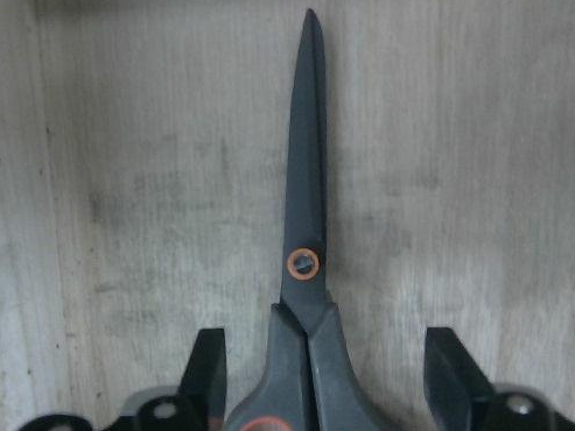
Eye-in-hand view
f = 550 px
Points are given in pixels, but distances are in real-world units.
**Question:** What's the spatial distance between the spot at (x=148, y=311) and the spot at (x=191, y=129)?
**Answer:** Approximately 6.8 cm.

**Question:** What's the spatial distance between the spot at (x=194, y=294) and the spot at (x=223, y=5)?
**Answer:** Approximately 9.9 cm.

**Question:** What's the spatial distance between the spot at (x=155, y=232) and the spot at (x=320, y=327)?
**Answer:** Approximately 6.7 cm.

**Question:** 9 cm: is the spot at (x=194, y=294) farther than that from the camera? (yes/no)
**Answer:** Yes.

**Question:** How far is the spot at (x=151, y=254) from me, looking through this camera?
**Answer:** About 19.5 cm.

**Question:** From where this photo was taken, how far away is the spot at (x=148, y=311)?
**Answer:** Depth: 19.8 cm.

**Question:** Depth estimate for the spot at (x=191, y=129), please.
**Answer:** About 18.6 cm from the camera.

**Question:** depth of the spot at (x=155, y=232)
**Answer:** I'd say 19.3 cm.

